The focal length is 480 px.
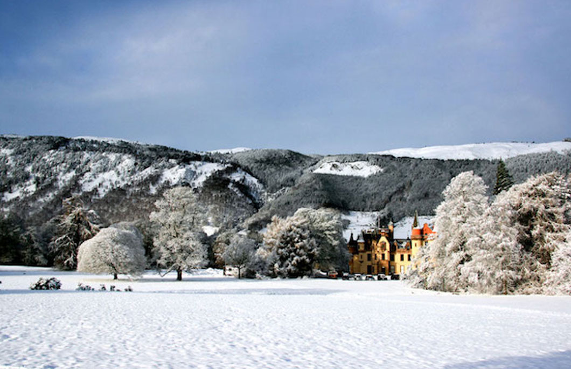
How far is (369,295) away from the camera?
110 feet

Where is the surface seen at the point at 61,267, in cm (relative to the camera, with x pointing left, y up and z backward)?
(3183, -1176, -6850)

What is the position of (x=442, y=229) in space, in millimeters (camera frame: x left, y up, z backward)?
(-13092, -3705, -40156)

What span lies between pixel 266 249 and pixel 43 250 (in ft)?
131

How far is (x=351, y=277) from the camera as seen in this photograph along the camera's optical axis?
69.2 m

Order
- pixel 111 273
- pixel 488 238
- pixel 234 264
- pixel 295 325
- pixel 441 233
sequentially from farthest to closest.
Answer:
pixel 234 264, pixel 111 273, pixel 441 233, pixel 488 238, pixel 295 325

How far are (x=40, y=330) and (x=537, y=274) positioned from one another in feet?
104

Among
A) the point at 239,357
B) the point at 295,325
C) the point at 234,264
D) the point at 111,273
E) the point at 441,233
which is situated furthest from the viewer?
the point at 234,264

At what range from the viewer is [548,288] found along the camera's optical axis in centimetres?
3203

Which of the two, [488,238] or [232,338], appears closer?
[232,338]

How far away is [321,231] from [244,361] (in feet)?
189

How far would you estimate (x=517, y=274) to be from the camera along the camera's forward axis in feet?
111

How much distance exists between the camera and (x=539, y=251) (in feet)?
111

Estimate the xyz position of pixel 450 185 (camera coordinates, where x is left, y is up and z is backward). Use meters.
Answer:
(-14.26, -0.07, -41.59)

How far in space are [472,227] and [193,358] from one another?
99.6 feet

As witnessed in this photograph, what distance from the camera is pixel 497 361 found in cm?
1080

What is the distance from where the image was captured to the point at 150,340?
1246 centimetres

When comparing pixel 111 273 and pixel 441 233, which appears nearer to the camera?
pixel 441 233

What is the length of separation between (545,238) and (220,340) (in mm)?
28891

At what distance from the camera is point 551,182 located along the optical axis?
3550cm

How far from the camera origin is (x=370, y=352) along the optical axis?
1166cm

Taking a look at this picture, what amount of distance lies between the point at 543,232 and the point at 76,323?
31301 millimetres

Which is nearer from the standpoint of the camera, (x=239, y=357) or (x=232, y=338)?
(x=239, y=357)
